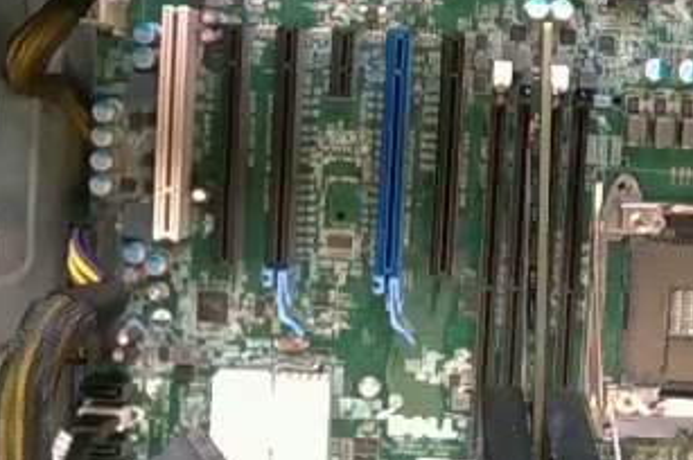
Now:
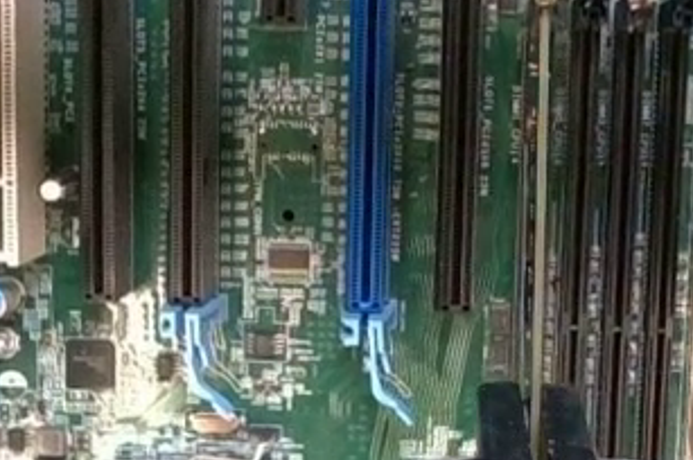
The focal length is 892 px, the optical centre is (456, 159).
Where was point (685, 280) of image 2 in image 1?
[586, 262]
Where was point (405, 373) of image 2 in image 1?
[410, 315]
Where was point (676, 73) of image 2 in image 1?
[580, 133]
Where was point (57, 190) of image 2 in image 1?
[202, 195]
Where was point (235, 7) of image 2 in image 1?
[312, 86]
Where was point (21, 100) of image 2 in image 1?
[184, 140]
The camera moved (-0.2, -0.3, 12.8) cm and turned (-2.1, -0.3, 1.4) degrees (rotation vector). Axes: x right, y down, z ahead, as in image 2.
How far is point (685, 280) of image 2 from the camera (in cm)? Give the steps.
Match in image 1: (586, 262)
Lens distortion: small
Corrected for the turn = (586, 262) rotated by (2.1, 0.3, -1.4) degrees = (592, 226)
Disparity in x = 592 - 685 = -93 px
Pixels from centre = 592 - 456 = 136 px
Depth = (focal length * move right - pixels from centre * move ahead) / disparity = (892 * (-0.2) - 136 * 12.8) / (-93) = (-178.4 - 1740.8) / (-93) = -1919.2 / (-93) = 20.6 cm
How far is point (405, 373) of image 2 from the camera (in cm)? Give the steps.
Match in image 1: (410, 315)
Lens distortion: small
Corrected for the turn = (410, 315) rotated by (2.1, 0.3, -1.4) degrees = (418, 282)
Disparity in y = 282 - 373 = -91 px
Pixels from centre = 282 - 159 = 123 px
Depth = (focal length * move down - pixels from centre * move ahead) / disparity = (892 * (-0.3) - 123 * 12.8) / (-91) = (-267.6 - 1574.4) / (-91) = -1842 / (-91) = 20.2 cm
